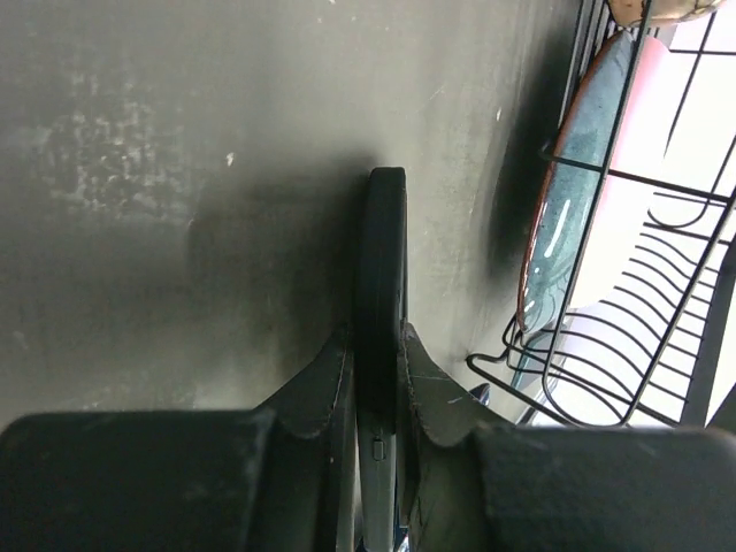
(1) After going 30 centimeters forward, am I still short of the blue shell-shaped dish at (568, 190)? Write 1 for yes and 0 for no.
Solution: 0
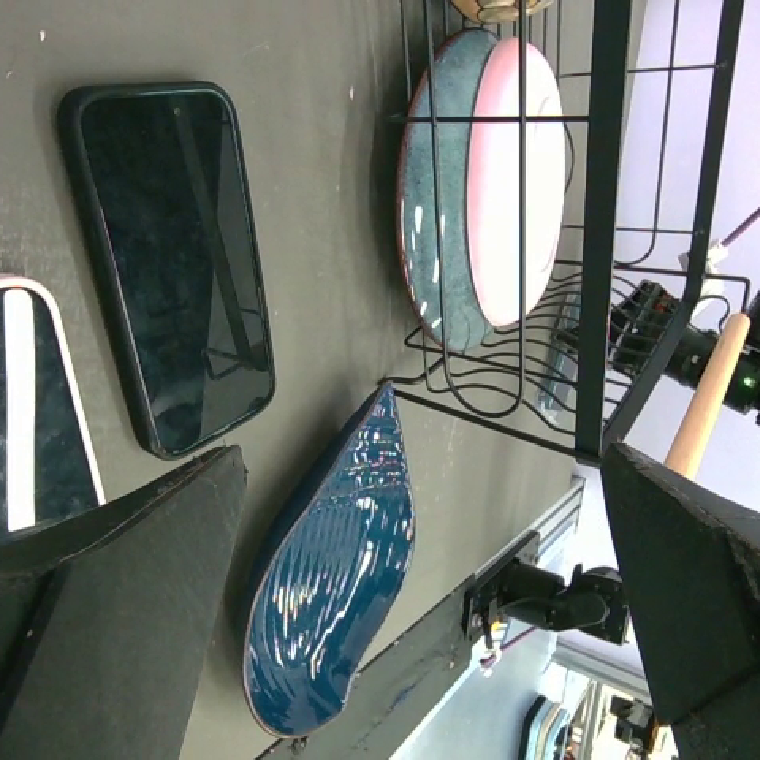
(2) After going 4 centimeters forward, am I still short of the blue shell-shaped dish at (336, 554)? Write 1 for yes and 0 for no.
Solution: 1
